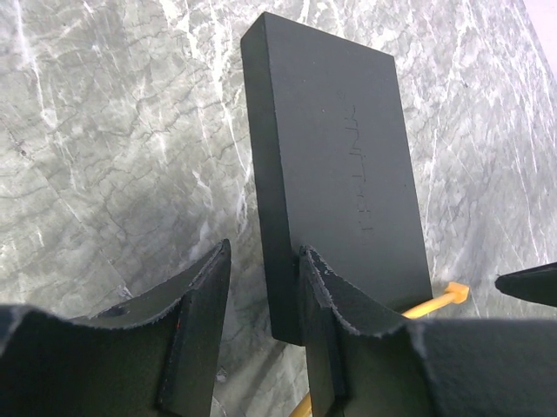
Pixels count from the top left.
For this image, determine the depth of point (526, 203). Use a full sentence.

Measured from the camera, point (526, 203) is 35.8 cm away.

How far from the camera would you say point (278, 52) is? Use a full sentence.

From the lens, point (278, 52) is about 16.6 cm away.

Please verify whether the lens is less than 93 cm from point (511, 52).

yes

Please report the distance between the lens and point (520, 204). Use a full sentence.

The depth of point (520, 204) is 34.8 cm.

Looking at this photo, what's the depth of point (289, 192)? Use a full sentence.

The depth of point (289, 192) is 15.5 cm.

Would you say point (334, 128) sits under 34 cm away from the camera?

yes

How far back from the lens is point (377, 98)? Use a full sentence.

From the viewpoint of this photo, point (377, 98) is 20.0 cm away.

